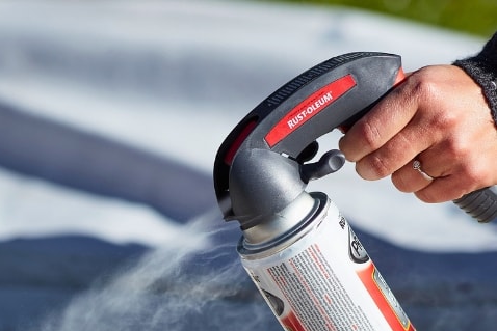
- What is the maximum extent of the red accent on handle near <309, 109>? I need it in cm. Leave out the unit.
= 6.6
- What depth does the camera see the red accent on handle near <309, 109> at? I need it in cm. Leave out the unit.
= 101.7
